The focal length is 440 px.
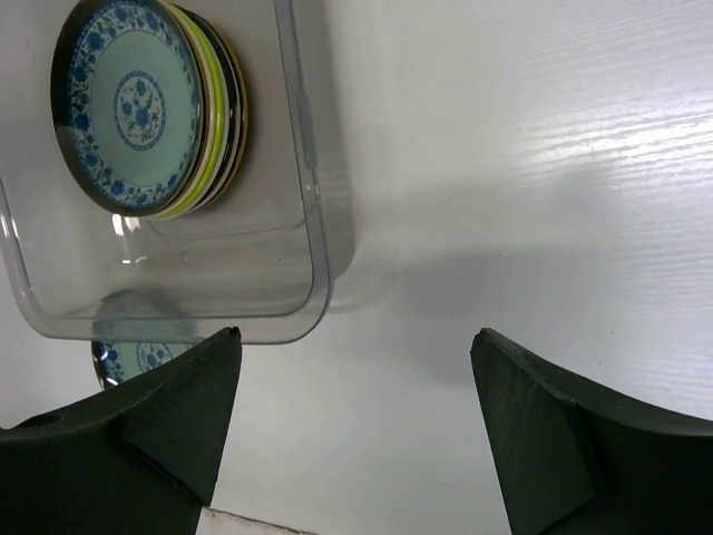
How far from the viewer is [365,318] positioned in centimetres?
31.8

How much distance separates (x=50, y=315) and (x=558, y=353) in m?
0.383

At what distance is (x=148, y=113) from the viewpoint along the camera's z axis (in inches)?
11.84

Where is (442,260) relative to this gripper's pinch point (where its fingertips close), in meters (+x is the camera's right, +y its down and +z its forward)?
(0.053, -0.030, 0.135)

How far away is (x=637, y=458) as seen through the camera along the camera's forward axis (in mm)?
61

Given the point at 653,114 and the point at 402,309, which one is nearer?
the point at 653,114

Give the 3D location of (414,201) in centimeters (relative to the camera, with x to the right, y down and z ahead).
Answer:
(3.3, -4.7, 28.4)

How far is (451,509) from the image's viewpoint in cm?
31.8

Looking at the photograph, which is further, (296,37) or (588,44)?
(296,37)

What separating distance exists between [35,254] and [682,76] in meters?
0.465

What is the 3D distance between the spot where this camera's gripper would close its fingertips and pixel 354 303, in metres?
0.171

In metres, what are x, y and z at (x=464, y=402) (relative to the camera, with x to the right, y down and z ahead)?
(0.067, 0.088, 0.297)

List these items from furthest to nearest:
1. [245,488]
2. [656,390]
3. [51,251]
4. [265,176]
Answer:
1. [51,251]
2. [245,488]
3. [265,176]
4. [656,390]

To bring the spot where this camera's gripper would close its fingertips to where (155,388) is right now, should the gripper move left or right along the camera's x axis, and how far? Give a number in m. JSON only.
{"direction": "left", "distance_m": 0.041}

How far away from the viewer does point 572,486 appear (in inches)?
3.17

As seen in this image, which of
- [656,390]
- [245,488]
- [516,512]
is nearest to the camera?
[516,512]

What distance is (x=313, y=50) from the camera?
295 millimetres

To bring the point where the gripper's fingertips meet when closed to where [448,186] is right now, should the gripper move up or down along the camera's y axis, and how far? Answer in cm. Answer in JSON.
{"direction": "up", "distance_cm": 7.5}

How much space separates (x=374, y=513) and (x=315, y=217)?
258mm

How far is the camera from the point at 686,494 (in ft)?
0.183

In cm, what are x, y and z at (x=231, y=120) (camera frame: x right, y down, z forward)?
(-9.0, -10.3, 29.5)

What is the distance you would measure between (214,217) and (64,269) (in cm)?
23.3

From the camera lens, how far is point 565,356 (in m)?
0.262

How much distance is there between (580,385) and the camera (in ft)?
0.307

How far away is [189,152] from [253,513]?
33.3cm

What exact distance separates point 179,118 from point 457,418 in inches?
10.85

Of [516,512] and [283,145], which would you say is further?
[283,145]
